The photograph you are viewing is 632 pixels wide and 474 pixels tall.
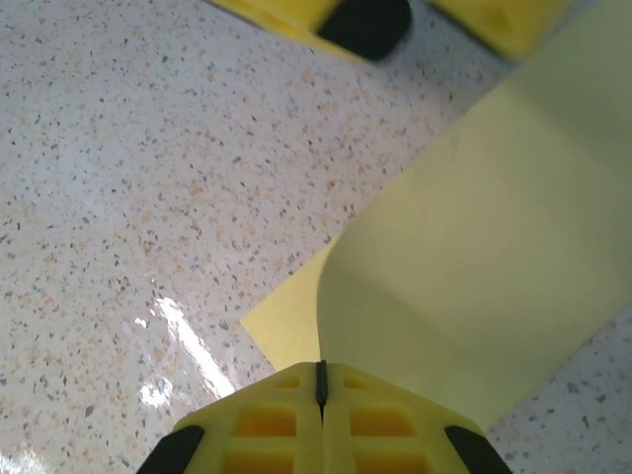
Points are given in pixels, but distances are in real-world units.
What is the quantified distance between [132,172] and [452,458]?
0.190 meters

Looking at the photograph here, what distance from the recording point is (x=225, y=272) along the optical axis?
175mm

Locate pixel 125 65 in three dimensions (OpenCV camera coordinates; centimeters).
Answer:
(-10.3, -9.4, 20.6)

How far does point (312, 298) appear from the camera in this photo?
166mm

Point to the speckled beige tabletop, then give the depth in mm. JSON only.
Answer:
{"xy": [148, 178], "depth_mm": 191}

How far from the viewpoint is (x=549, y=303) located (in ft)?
0.493

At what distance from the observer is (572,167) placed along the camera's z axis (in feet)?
0.519

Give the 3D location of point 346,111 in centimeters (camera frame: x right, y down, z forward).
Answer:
(1.3, -6.1, 18.0)

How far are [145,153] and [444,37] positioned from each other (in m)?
0.155

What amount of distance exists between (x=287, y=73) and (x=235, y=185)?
0.061 m

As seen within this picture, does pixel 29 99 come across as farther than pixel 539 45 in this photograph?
Yes

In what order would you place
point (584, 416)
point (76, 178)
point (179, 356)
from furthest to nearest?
point (76, 178) → point (179, 356) → point (584, 416)

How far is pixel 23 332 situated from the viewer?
185 millimetres

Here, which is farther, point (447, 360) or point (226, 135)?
point (226, 135)

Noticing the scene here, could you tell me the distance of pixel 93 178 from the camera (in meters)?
0.196

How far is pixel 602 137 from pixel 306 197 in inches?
4.97

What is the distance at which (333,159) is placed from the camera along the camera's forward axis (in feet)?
0.580

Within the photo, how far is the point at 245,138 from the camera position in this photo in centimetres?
18.6
